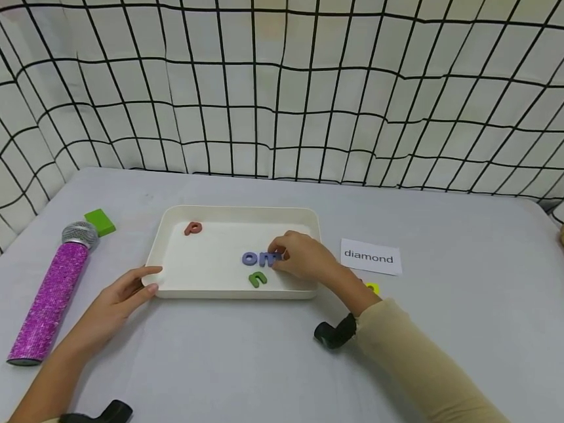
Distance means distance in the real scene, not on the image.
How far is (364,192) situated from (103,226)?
505 mm

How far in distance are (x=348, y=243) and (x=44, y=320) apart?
462 millimetres

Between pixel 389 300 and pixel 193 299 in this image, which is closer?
pixel 389 300

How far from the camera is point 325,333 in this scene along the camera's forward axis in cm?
42.3

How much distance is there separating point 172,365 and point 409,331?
0.293m

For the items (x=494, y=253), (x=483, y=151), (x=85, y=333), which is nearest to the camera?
(x=85, y=333)

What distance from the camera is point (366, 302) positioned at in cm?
39.4

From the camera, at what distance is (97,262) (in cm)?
50.5

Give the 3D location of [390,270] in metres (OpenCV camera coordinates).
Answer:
(0.183, 0.110, 0.541)

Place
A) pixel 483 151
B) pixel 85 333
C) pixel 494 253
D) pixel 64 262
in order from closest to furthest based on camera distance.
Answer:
1. pixel 85 333
2. pixel 64 262
3. pixel 494 253
4. pixel 483 151

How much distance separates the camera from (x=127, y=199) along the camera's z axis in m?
0.617

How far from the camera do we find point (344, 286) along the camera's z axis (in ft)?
1.351

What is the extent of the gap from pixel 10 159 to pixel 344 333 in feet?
1.923

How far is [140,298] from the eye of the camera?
416 millimetres

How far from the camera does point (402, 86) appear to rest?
1.793ft

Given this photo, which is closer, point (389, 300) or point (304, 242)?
point (389, 300)

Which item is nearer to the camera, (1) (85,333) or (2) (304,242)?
(1) (85,333)

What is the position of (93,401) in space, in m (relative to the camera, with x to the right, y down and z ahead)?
(-0.217, 0.243, 0.366)

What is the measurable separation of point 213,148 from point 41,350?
0.463 metres

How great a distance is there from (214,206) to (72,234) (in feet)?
0.767

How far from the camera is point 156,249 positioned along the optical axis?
0.532m

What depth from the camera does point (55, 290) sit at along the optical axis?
428 millimetres

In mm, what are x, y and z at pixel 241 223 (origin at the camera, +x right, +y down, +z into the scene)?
(-74, 26, 589)
